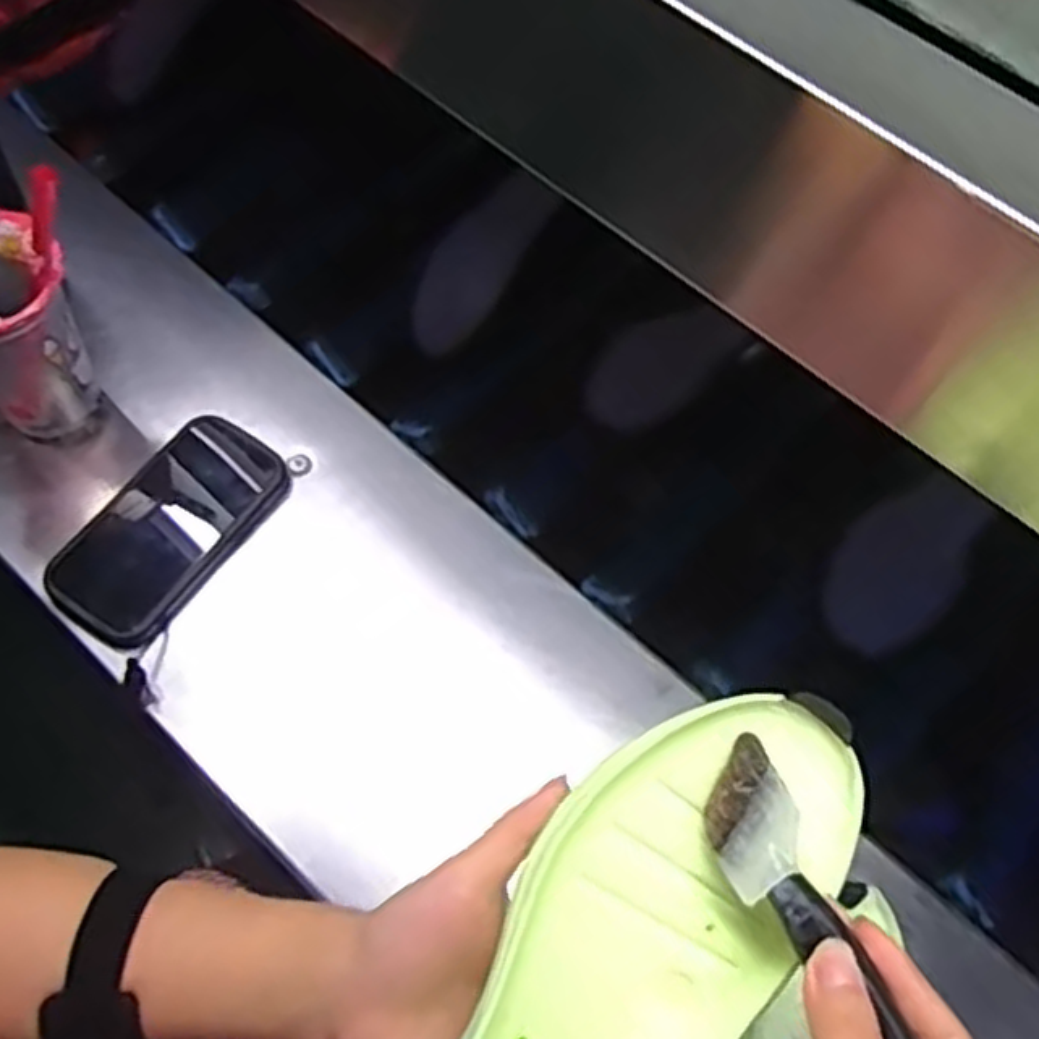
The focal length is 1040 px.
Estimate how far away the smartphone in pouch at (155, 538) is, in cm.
66.9
